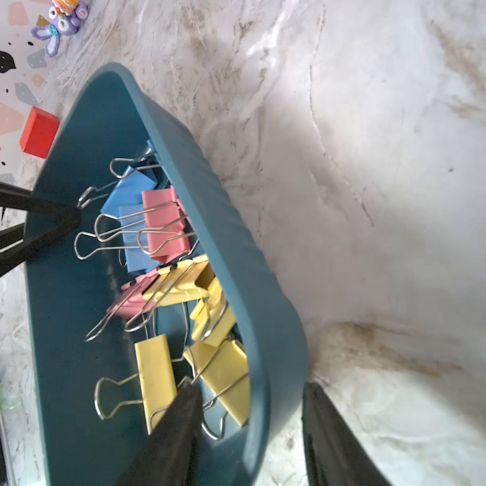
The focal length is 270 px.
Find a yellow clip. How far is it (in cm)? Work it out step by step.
Location: (197, 272)
Endpoints: (174, 269), (183, 301)
Apparent size = sqrt((183 - 174)^2 + (301 - 269)^2) = 33 px
True size ≈ 2.1 cm
Depth = focal length * true size / apparent size = 270 * 2.1 / 33 = 17.2 cm
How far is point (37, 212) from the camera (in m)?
0.207
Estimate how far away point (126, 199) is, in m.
0.209
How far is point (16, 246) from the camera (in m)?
0.200
